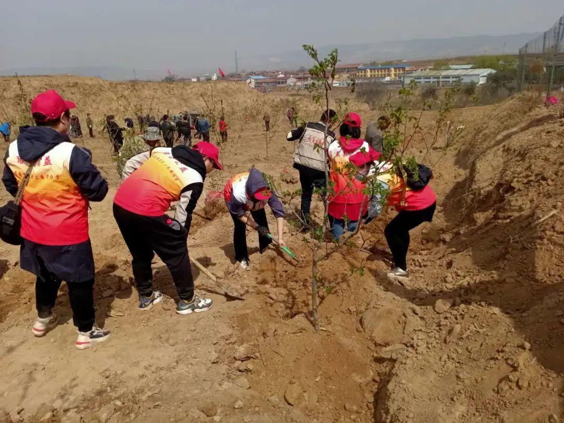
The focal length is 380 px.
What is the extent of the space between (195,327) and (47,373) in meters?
1.02

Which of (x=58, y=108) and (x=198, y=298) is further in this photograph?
(x=198, y=298)

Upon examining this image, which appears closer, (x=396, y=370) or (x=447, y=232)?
(x=396, y=370)

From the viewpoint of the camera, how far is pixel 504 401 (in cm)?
201

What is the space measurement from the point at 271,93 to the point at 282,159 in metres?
41.9

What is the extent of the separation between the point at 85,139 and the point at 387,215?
1637 cm

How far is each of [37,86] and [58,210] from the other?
88.5 feet

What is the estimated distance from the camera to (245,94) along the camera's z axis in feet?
116

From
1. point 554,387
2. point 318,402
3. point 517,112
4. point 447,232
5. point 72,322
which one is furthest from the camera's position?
point 517,112

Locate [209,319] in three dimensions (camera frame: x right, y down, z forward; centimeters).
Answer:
(-59, 89, 311)

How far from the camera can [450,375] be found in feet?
7.67

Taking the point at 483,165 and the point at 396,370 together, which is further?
the point at 483,165

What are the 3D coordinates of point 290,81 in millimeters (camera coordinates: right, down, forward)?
(1798, -27081, 79375)

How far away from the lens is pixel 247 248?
466 cm

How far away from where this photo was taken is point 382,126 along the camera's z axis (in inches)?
128

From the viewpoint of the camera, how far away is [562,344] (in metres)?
2.17

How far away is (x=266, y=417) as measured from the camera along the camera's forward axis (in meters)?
2.25

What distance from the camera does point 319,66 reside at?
2264 mm

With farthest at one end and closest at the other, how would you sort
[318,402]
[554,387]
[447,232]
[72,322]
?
[447,232] > [72,322] > [318,402] > [554,387]

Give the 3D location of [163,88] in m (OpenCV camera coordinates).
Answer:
(-9.17, -9.53, 29.48)

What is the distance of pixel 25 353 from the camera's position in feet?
9.17

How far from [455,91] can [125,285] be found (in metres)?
3.56

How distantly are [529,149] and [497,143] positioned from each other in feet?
6.13
